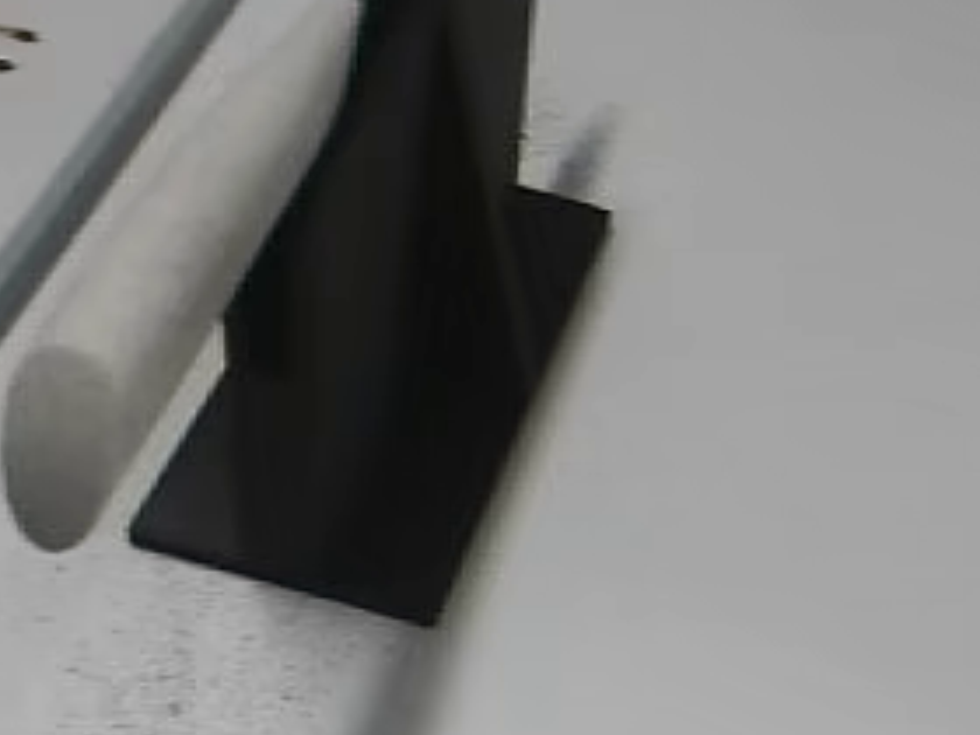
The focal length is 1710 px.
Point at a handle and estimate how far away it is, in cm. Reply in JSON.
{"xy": [92, 386], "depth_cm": 25.5}
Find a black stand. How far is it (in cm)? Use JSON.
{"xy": [404, 306], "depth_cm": 40.9}
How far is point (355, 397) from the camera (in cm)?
39.2
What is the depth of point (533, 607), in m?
0.420
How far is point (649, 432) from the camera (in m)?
0.459
